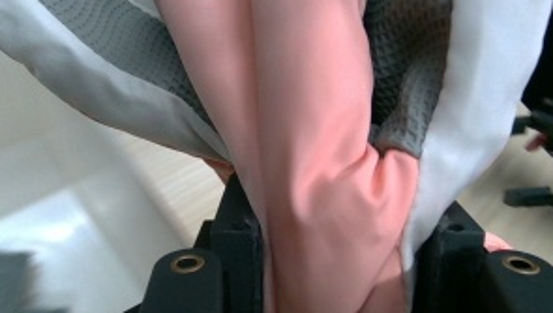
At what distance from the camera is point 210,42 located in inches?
3.05

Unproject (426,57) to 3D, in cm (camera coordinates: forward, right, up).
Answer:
(7.6, 2.8, 1.9)

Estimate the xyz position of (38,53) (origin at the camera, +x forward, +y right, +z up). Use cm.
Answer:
(8.5, -4.8, 2.1)

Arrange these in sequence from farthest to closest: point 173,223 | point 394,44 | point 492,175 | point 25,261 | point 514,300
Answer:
1. point 492,175
2. point 173,223
3. point 25,261
4. point 394,44
5. point 514,300

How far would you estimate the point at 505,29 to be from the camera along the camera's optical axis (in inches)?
2.57

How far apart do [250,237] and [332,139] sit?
0.024 metres

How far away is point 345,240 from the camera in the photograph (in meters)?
0.072

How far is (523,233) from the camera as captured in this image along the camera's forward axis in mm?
452

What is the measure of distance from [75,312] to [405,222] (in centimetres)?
26.8

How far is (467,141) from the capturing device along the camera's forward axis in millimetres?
72

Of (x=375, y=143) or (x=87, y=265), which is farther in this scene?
(x=87, y=265)

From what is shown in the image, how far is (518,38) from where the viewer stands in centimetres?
6.6

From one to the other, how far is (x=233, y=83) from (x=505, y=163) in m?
0.511

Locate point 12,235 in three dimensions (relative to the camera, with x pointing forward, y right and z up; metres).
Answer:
(0.280, -0.179, -0.054)

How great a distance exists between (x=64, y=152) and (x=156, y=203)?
0.259 ft

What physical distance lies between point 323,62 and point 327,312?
0.046 m

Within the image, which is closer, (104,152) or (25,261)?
(25,261)

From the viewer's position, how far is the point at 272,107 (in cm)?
7.4

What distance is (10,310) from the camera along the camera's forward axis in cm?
26.0

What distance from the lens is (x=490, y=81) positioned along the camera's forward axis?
2.69 inches

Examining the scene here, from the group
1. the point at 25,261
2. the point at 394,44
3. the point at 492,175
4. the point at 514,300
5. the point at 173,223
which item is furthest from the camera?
the point at 492,175

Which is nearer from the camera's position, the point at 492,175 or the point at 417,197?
the point at 417,197

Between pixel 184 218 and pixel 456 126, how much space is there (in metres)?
0.280
